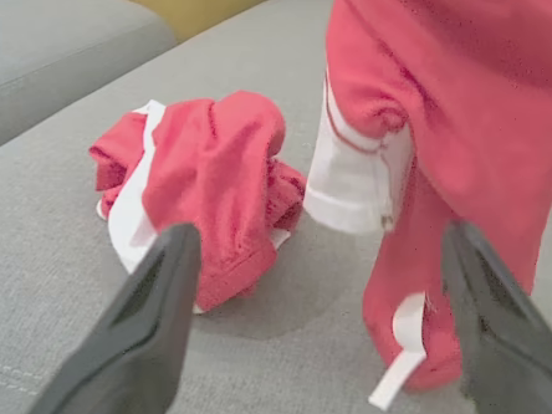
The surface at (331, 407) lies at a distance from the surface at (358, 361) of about 35 millimeters.
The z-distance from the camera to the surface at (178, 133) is 392 millimeters.
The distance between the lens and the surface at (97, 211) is 482 millimeters.
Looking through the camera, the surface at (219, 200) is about 377 millimeters away.
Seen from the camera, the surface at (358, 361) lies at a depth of 380 millimeters.
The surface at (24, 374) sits 384 millimeters from the camera.
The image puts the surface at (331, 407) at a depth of 360 millimeters.
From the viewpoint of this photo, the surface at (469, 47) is 219 millimeters away.
